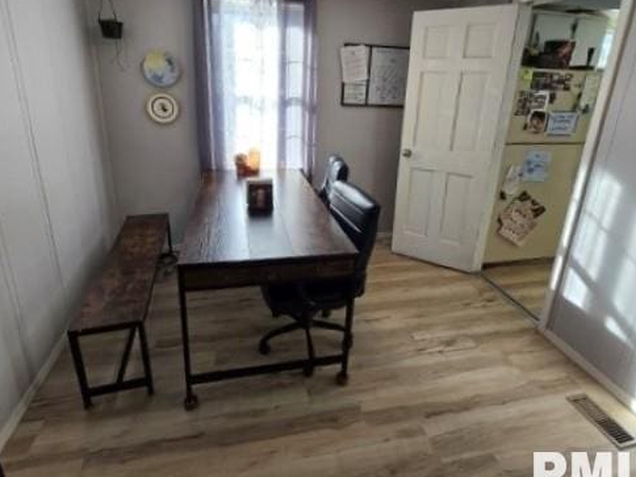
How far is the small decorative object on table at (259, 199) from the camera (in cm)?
206.2
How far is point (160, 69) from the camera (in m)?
2.771
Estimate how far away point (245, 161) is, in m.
2.814
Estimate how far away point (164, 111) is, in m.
2.867
